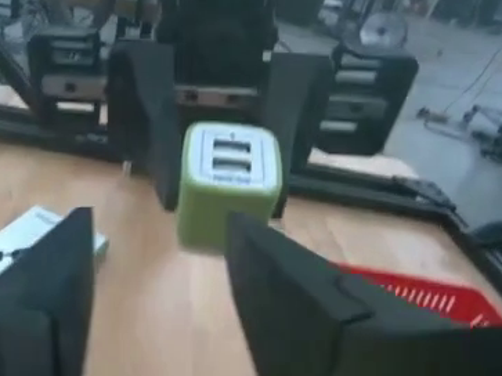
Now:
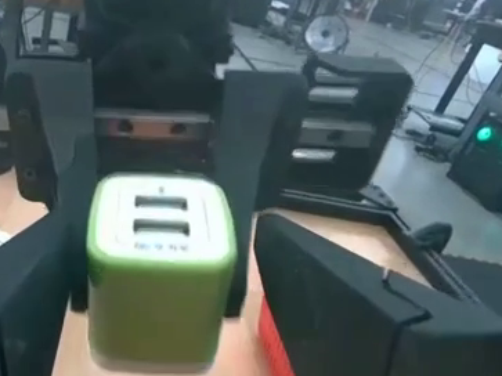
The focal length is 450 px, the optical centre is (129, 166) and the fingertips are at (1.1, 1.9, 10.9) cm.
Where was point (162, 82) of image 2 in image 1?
[223, 62]
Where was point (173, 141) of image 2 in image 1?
[228, 109]
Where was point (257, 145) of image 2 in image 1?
[293, 113]
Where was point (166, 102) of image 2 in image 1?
[224, 79]
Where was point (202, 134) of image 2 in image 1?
[251, 104]
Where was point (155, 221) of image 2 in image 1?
[228, 159]
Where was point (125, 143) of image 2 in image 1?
[191, 109]
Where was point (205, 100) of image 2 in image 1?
[254, 77]
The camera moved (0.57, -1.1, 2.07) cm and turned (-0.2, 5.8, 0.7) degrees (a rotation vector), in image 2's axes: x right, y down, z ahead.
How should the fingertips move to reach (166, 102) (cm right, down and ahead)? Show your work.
In image 1: (224, 79)
Lens distortion: small, but there's too little parallax to triangulate reliably
Depth ≈ 17.7 cm
Right of the camera = (x - centre x) * depth / focal length = (166 - 129) * 17.7 / 450 = 1.5 cm
Down from the camera = (y - centre y) * depth / focal length = (102 - 166) * 17.7 / 450 = -2.5 cm
From the fingertips = (right, down, depth) - fingertips = (1.5, -2.5, 17.7) - (1.1, 1.9, 10.9) = (0.4, -4.4, 6.8) cm
Would the fingertips close on that exact spot? no
